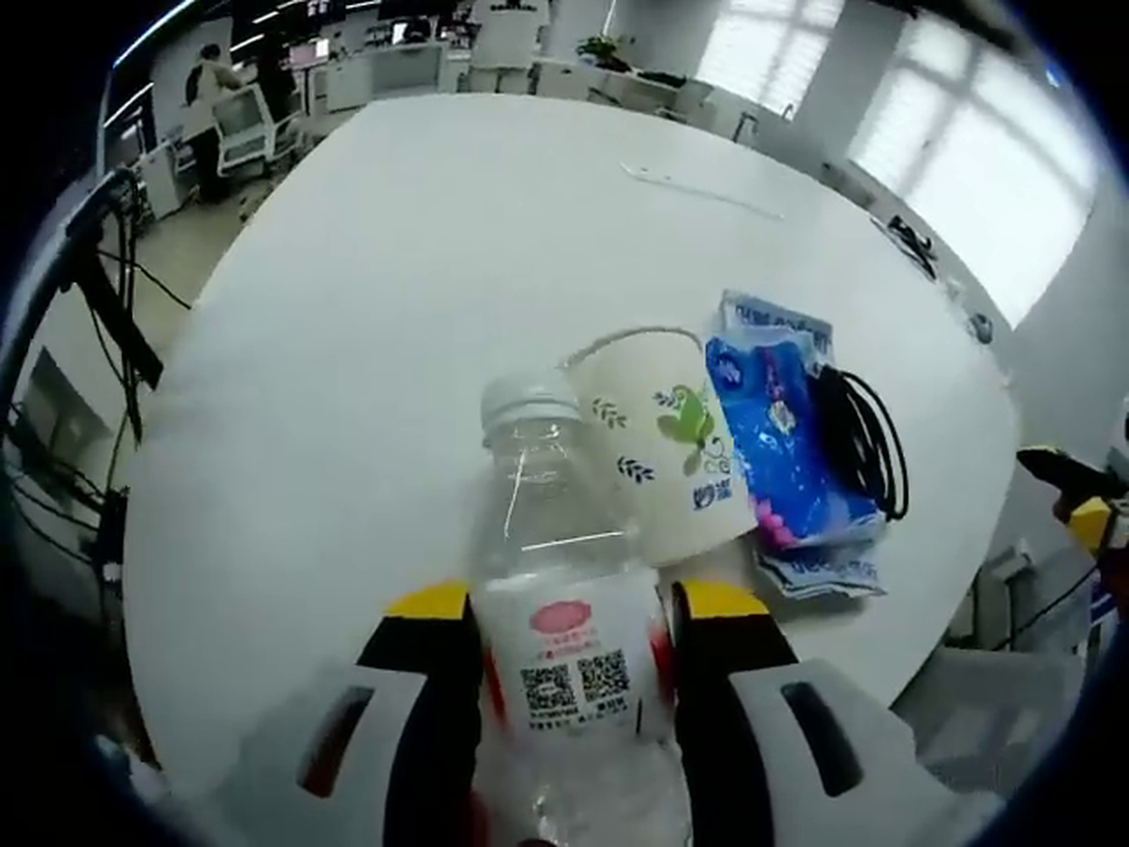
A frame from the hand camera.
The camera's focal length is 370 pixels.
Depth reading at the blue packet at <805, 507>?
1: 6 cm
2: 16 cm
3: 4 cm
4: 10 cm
2
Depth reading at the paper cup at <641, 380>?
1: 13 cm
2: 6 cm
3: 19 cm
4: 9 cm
1
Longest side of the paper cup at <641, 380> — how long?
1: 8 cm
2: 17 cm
1
